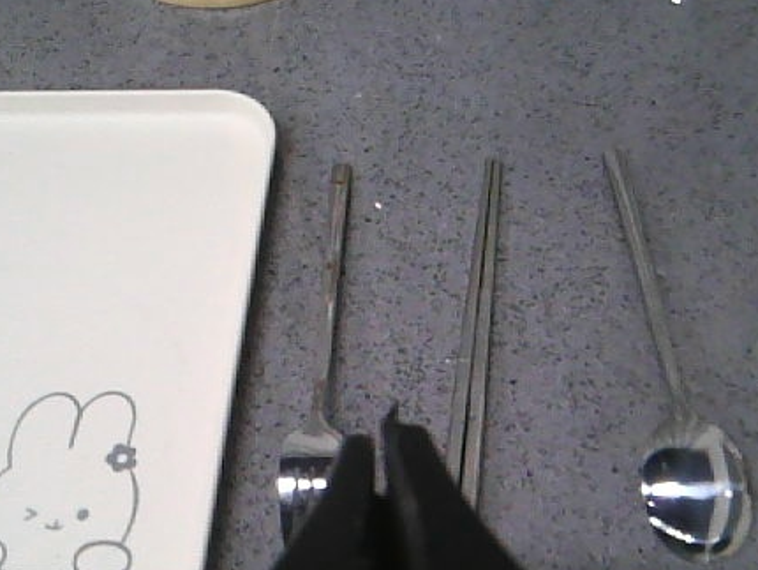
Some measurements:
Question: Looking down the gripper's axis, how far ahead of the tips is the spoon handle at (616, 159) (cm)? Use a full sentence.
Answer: To be level with the spoon handle at (616, 159), the gripper must still advance 29 centimeters.

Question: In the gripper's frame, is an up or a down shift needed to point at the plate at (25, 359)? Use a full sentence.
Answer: In the end effector's frame, the vertical direction toward the plate at (25, 359) is down.

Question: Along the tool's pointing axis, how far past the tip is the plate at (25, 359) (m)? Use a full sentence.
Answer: The approach-axis offset between the TCP and the plate at (25, 359) is 0.22 meters.

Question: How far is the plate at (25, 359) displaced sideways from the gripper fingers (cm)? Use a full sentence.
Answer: The side offset from the fingertips to the plate at (25, 359) works out to 14 centimeters left.

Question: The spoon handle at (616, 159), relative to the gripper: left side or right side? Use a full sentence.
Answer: From the hand's current position, the spoon handle at (616, 159) is to the right.

